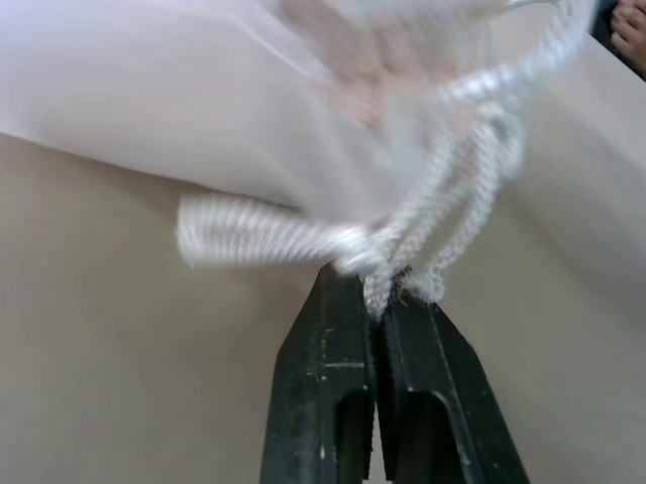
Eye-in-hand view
The camera is separated from the point at column 293, row 372 by 6.2 cm.
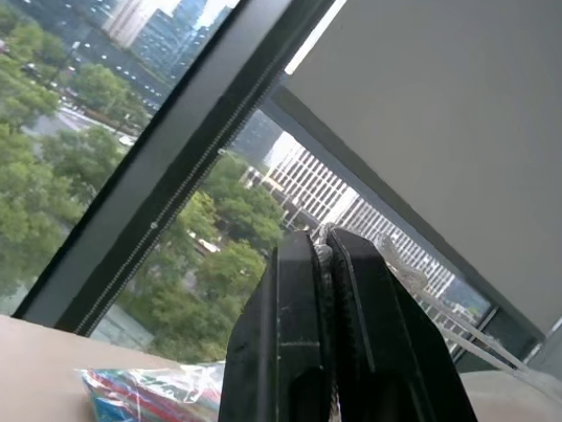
The camera is separated from the point at column 137, row 420 by 34.6 cm.
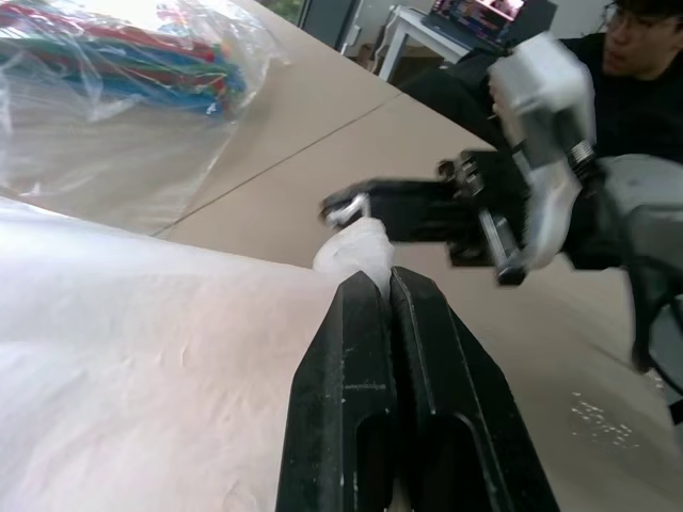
The camera is separated from the person at column 630, row 64 by 88.4 cm.
